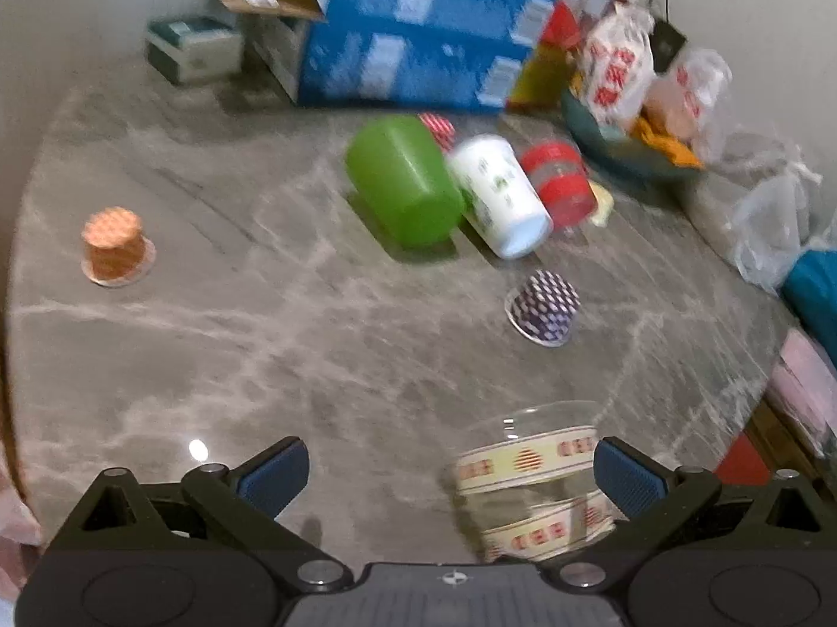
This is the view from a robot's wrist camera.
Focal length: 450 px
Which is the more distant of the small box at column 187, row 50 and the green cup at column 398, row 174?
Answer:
the small box
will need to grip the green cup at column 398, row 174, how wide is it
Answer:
0.062 meters
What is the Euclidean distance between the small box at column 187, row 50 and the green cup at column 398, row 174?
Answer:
0.346 meters
